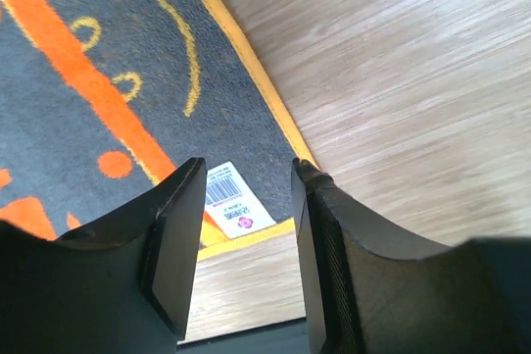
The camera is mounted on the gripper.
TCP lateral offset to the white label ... Left 0.4 in
